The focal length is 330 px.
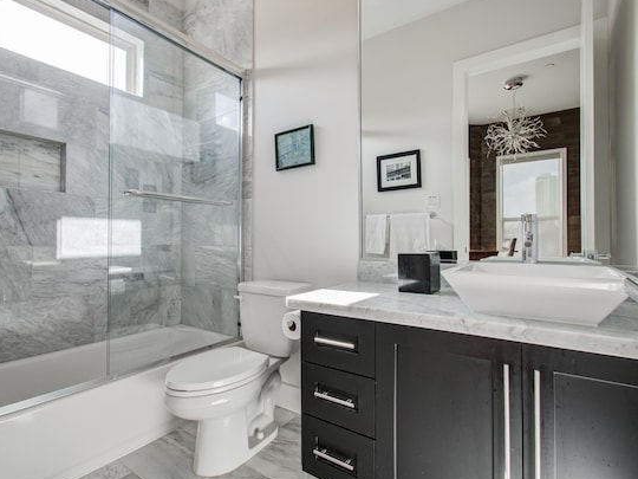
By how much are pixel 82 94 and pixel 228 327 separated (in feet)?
5.90

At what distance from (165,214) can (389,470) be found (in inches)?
75.8

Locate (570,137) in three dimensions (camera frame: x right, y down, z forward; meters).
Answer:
(0.96, -0.39, 1.26)

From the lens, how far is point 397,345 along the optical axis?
3.49 ft

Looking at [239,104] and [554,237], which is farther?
[239,104]

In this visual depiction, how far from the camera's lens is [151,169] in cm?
213

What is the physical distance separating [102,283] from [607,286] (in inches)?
103

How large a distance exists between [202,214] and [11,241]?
1.07 metres

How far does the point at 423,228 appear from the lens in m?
1.58

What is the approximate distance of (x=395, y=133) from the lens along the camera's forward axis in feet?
5.42

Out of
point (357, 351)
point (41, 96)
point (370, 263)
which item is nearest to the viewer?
point (357, 351)

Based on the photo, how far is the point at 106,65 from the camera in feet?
6.49

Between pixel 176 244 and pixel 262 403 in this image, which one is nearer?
pixel 262 403

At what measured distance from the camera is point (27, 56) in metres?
1.97

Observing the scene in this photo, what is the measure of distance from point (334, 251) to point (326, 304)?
2.16 feet

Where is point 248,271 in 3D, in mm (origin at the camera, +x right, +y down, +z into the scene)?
(-471, 213, 2206)

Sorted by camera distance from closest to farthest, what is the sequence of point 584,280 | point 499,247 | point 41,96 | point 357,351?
point 584,280, point 357,351, point 499,247, point 41,96

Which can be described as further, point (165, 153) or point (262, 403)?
point (165, 153)

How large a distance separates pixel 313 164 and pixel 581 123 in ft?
3.98

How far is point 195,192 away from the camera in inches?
89.7

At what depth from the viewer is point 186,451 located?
5.23 feet

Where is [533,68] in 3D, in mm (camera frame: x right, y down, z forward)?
(858, -687, 1325)

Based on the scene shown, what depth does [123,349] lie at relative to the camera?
1.91 meters
